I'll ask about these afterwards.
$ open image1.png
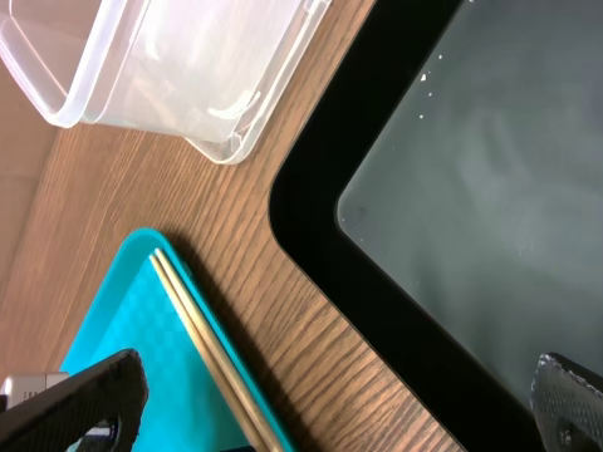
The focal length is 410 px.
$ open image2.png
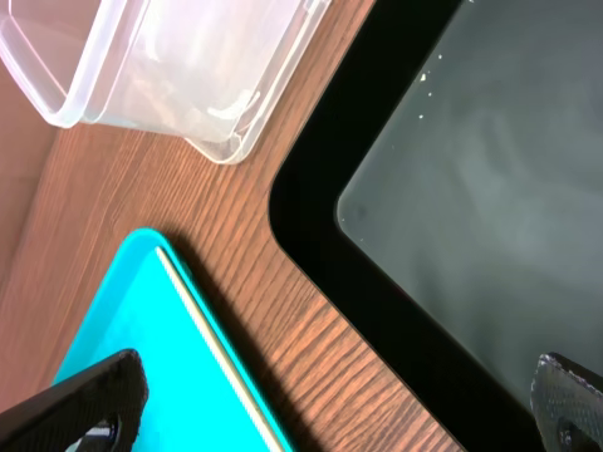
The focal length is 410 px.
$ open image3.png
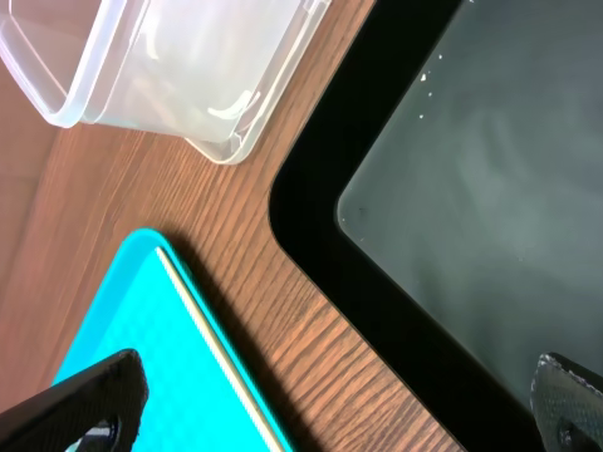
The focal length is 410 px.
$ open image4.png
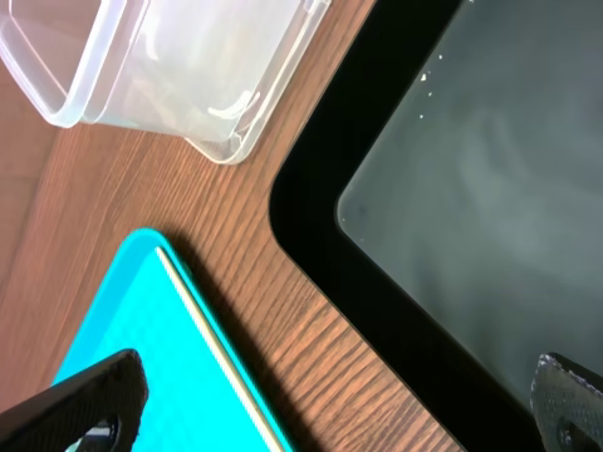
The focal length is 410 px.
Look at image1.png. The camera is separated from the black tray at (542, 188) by 15 centimetres.
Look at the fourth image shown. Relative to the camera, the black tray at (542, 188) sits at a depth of 15 centimetres.
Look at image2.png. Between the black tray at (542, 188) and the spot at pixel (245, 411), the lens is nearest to the black tray at (542, 188).
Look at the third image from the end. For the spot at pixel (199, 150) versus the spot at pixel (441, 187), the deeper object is the spot at pixel (199, 150).
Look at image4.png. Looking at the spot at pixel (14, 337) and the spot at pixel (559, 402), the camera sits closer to the spot at pixel (559, 402).
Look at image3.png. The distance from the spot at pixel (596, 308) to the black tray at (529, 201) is 5 centimetres.
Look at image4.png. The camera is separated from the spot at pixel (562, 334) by 15 centimetres.
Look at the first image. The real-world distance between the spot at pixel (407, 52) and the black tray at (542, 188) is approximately 8 centimetres.
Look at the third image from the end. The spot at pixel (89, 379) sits 8 centimetres from the camera.
